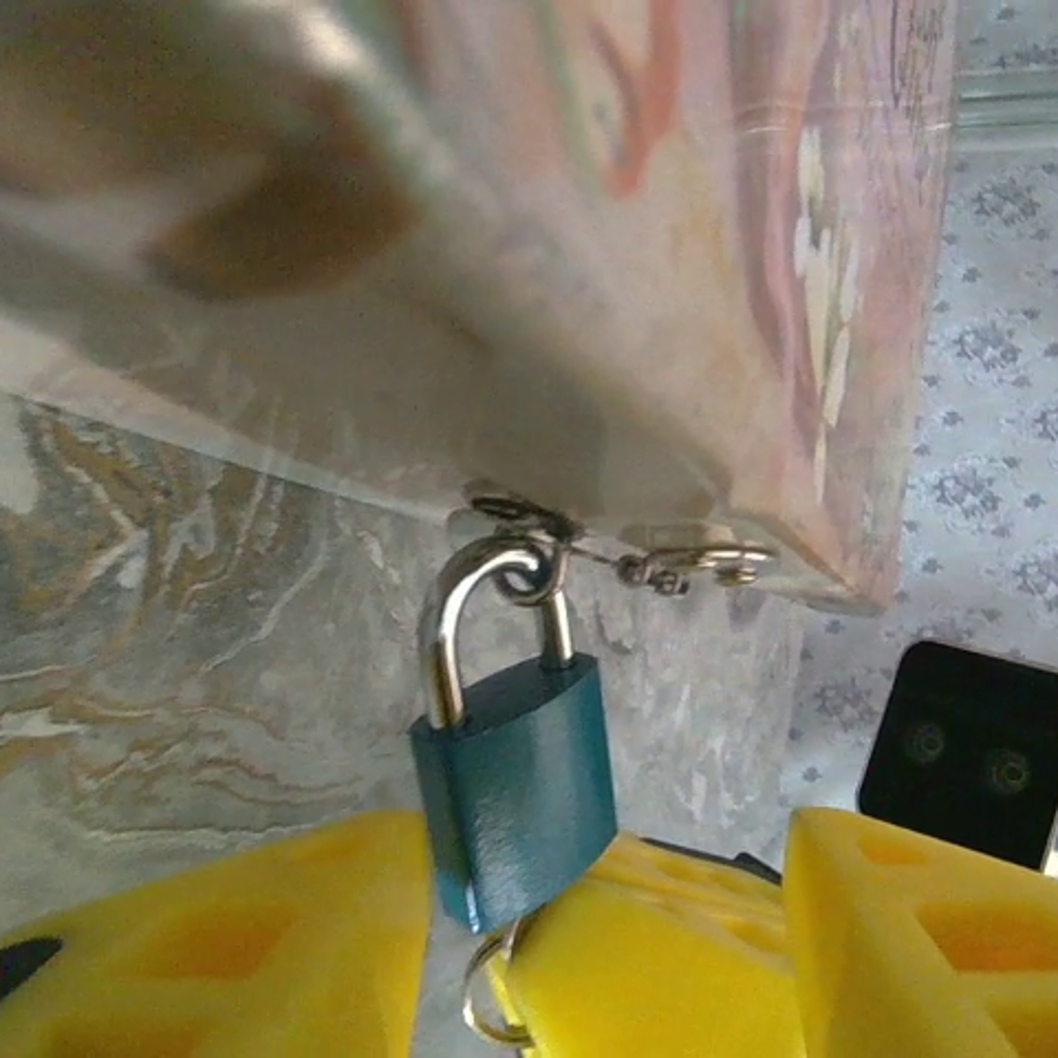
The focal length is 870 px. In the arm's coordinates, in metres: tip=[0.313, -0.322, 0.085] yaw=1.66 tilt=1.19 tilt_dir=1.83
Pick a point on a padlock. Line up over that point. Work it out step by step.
Padlock: at (512, 748)
Where the gripper would land: (141, 732)
Offset right in the picture ≈ -0.002 m
Offset up in the picture ≈ 0.012 m
Picture right, in the arm's axes = (cos(yaw), sin(yaw)) = (cos(1.66), sin(1.66)) = (-0.089, 0.996)
Picture up, in the arm's axes = (-sin(yaw), cos(yaw)) = (-0.996, -0.089)
Move = offset right · picture right + offset up · picture up = -0.002 · (-0.089, 0.996) + 0.012 · (-0.996, -0.089) = (-0.012, -0.003) m
Goal = tip + move = (0.313, -0.322) + (-0.012, -0.003) = (0.301, -0.325) m
Length of the move = √((-0.012)² + (-0.003)²) = 0.012 m
Lined up before the move (within 0.02 m)? 0.012 < 0.02, so yes
